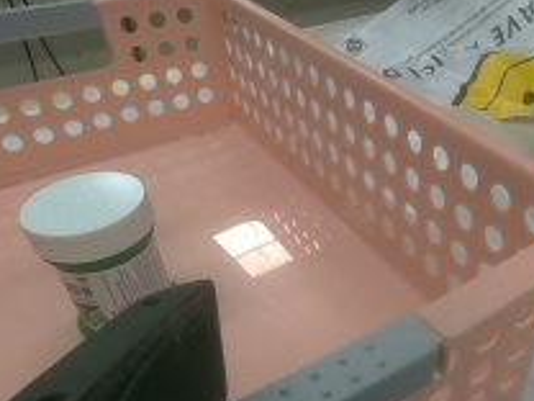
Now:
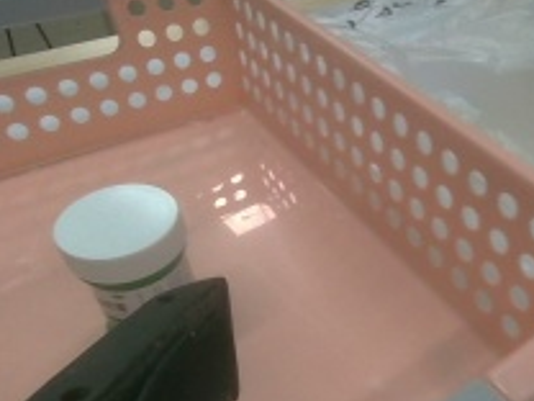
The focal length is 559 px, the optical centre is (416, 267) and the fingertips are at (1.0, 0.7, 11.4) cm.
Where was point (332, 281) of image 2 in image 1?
[309, 276]
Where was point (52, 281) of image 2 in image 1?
[29, 278]
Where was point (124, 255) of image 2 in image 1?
[86, 232]
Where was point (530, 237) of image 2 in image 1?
[491, 207]
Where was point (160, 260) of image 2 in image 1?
[125, 240]
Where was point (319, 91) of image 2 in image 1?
[298, 92]
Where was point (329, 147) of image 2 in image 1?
[310, 149]
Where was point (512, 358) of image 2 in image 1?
[445, 297]
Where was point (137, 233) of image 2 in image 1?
[102, 212]
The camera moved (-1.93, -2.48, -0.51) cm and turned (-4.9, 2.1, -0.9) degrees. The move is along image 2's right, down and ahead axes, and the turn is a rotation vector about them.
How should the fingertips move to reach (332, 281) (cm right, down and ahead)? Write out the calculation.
Match in image 1: (309, 276)
Lens distortion: small
With the camera's turn undone = (309, 276) rotated by (4.9, -2.1, 0.9) degrees = (288, 226)
Parallax in y = 226 - 281 = -55 px
Pixels from centre = 226 - 267 = -41 px
Depth = (focal length · move down - pixels from centre · move ahead) / parallax = (559 · (-2.48) - (-41) · (-0.51)) / (-55) = (-1386.32 - 20.91) / (-55) = -1407.23 / (-55) = 25.6 cm
Right of the camera = (x - centre x) · depth / focal length = (332 - 416) · 25.6 / 559 = -3.8 cm
Down from the camera = (y - centre y) · depth / focal length = (281 - 267) · 25.6 / 559 = 0.6 cm
Offset = (right, down, depth) - fingertips = (-3.8, 0.6, 25.6) - (1.0, 0.7, 11.4) = (-4.8, -0.1, 14.2) cm
Between the fingers? no
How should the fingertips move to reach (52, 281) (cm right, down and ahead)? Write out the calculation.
Match in image 1: (29, 278)
Lens distortion: small
With the camera's turn undone = (29, 278) rotated by (4.9, -2.1, 0.9) degrees = (-3, 223)
Parallax in y = 223 - 281 = -58 px
Pixels from centre = 223 - 267 = -44 px
Depth = (focal length · move down - pixels from centre · move ahead) / parallax = (559 · (-2.48) - (-44) · (-0.51)) / (-58) = (-1386.32 - 22.44) / (-58) = -1408.76 / (-58) = 24.3 cm
Right of the camera ≈ -16.0 cm
Down from the camera ≈ 0.6 cm
Offset = (right, down, depth) - fingertips = (-16.0, 0.6, 24.3) - (1.0, 0.7, 11.4) = (-17.0, -0.1, 12.9) cm
Between the fingers? no
